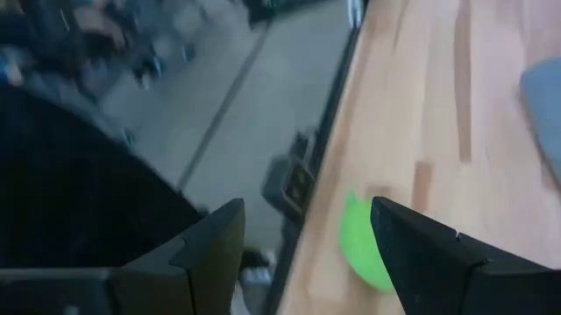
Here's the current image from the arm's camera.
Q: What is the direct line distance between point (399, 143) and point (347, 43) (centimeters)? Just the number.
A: 22.8
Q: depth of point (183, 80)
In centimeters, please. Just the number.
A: 316.6
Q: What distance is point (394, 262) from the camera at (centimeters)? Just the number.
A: 8.8
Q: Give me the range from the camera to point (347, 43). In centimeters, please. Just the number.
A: 44.7
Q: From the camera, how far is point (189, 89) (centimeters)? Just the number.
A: 289.4
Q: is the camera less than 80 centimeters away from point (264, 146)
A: no
